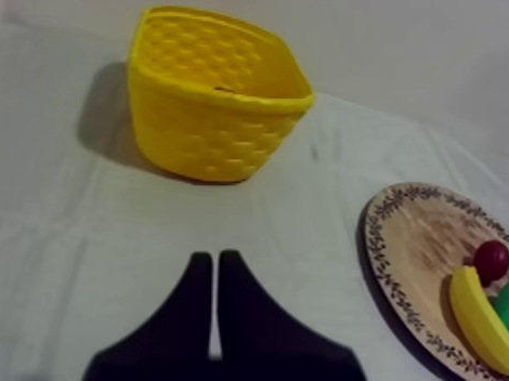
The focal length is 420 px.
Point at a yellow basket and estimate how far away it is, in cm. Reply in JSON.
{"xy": [221, 93], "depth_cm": 36.0}
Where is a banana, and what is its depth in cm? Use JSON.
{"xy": [486, 333], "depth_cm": 31.8}
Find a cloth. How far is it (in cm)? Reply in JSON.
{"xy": [21, 234], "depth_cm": 33.3}
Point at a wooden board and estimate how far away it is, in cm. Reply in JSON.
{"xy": [428, 227], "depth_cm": 47.9}
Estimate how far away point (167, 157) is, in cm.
42.2
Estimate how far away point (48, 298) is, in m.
0.29
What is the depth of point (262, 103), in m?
0.37
